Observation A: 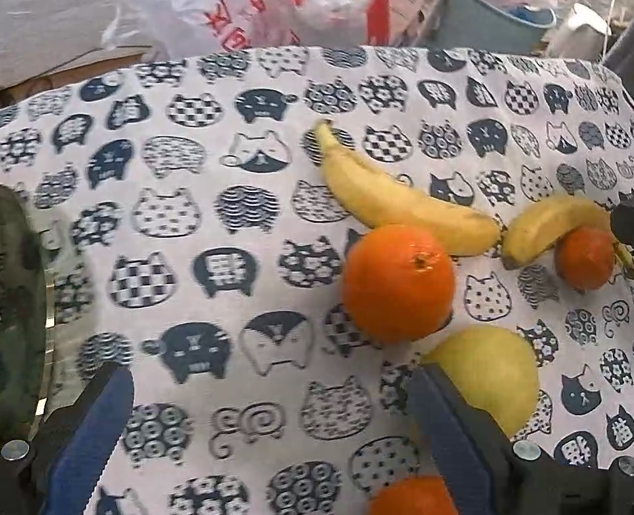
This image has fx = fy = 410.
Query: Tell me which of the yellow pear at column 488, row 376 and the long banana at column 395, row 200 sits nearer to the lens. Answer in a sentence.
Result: Between the long banana at column 395, row 200 and the yellow pear at column 488, row 376, the nearer to the camera turns out to be the yellow pear.
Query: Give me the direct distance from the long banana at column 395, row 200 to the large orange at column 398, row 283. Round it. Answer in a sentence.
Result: The long banana at column 395, row 200 and the large orange at column 398, row 283 are 7 centimetres apart.
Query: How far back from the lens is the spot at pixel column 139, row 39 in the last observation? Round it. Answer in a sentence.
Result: The distance between the camera and the spot at pixel column 139, row 39 in the last observation comes out to 60 centimetres.
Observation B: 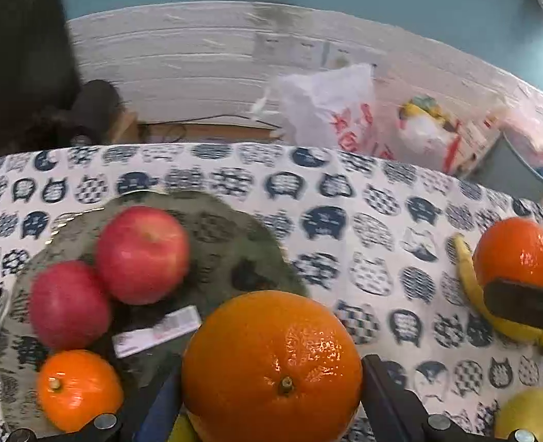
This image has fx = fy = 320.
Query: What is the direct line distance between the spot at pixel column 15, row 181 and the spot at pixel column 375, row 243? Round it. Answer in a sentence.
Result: distance from the spot at pixel column 15, row 181 to the spot at pixel column 375, row 243 is roughly 42 centimetres
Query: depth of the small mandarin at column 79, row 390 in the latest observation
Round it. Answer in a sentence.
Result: The camera is separated from the small mandarin at column 79, row 390 in the latest observation by 15 centimetres.
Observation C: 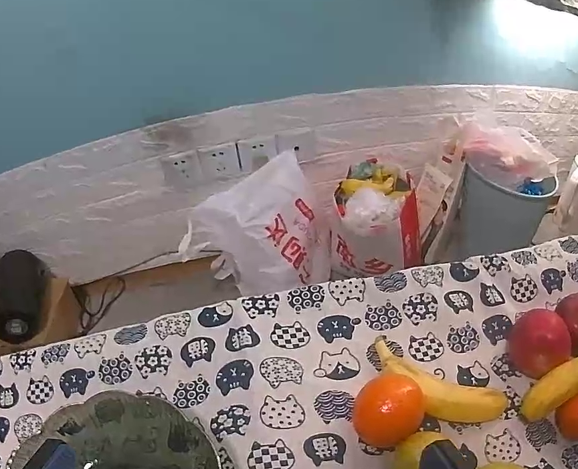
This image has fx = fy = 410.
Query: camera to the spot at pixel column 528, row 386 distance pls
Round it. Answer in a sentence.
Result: The depth of the spot at pixel column 528, row 386 is 37 centimetres.
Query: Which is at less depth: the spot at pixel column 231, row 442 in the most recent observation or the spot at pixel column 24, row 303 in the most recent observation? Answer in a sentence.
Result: Of the spot at pixel column 231, row 442 in the most recent observation and the spot at pixel column 24, row 303 in the most recent observation, the lower depth value goes to the spot at pixel column 231, row 442 in the most recent observation.
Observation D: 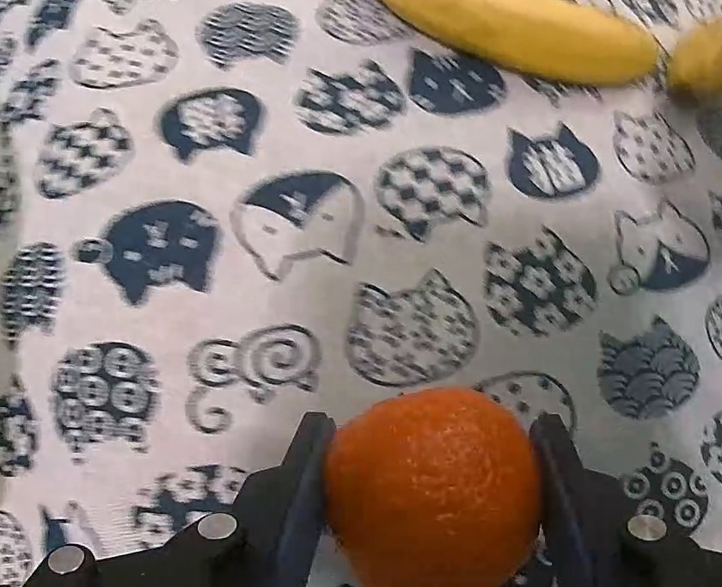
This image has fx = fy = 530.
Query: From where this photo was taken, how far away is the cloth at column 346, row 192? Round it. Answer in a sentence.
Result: Measured from the camera, the cloth at column 346, row 192 is 18 centimetres away.
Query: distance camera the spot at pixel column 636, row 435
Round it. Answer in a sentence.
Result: The spot at pixel column 636, row 435 has a depth from the camera of 15 centimetres.
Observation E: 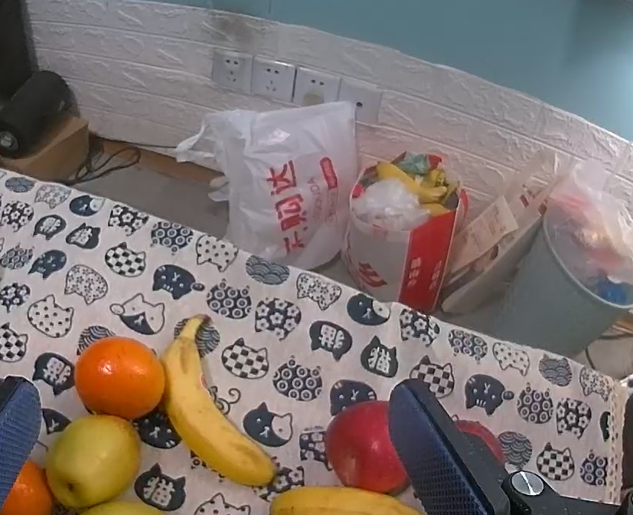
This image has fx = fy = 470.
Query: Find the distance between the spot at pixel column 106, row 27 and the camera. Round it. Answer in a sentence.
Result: From the viewpoint of this photo, the spot at pixel column 106, row 27 is 86 centimetres away.
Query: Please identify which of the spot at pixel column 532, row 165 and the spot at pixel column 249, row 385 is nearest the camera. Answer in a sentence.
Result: Comparing the spot at pixel column 532, row 165 and the spot at pixel column 249, row 385, the smaller distance from the camera belongs to the spot at pixel column 249, row 385.
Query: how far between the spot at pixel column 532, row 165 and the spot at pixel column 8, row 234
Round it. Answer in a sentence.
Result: Measured point to point, the spot at pixel column 532, row 165 and the spot at pixel column 8, row 234 are 83 centimetres apart.
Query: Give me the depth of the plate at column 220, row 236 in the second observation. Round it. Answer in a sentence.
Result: The image puts the plate at column 220, row 236 in the second observation at a depth of 28 centimetres.
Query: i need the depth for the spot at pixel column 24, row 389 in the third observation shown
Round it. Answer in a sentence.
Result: Looking through the camera, the spot at pixel column 24, row 389 in the third observation shown is about 39 centimetres away.
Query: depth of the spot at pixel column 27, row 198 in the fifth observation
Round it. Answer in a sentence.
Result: Along the camera's viewing axis, the spot at pixel column 27, row 198 in the fifth observation is 45 centimetres out.
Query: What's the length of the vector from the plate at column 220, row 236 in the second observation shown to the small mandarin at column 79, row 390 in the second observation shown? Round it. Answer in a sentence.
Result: The 3D distance between the plate at column 220, row 236 in the second observation shown and the small mandarin at column 79, row 390 in the second observation shown comes to 17 centimetres.
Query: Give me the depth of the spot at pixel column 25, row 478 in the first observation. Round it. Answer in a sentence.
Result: The distance between the camera and the spot at pixel column 25, row 478 in the first observation comes out to 6 centimetres.
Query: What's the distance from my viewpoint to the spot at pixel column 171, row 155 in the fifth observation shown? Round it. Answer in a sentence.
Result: From the lens, the spot at pixel column 171, row 155 in the fifth observation shown is about 106 centimetres away.
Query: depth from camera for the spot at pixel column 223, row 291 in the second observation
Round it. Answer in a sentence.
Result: The image puts the spot at pixel column 223, row 291 in the second observation at a depth of 25 centimetres.
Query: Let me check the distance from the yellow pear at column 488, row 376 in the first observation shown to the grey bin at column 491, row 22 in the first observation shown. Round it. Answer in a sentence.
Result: A straight line from the yellow pear at column 488, row 376 in the first observation shown to the grey bin at column 491, row 22 in the first observation shown would be 72 centimetres long.
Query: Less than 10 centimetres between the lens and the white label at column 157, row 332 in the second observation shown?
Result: Nope.
